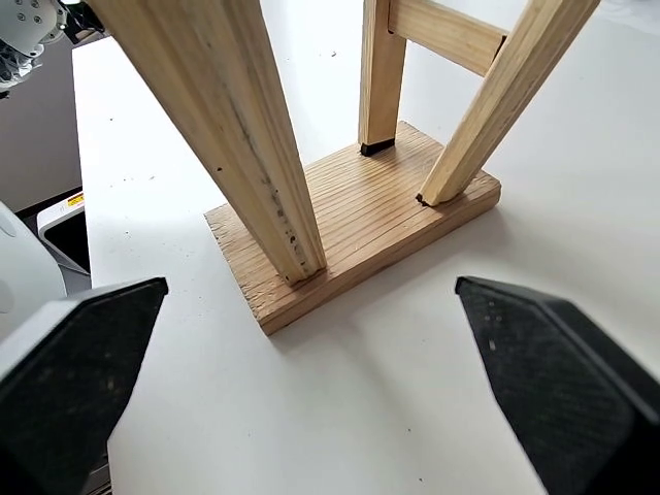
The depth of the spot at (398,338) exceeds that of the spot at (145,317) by 138 millimetres.
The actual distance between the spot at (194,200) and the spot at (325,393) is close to 246 millimetres.
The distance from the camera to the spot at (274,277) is 238 millimetres.
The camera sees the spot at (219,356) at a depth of 236 millimetres.
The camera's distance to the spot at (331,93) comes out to 428 millimetres.
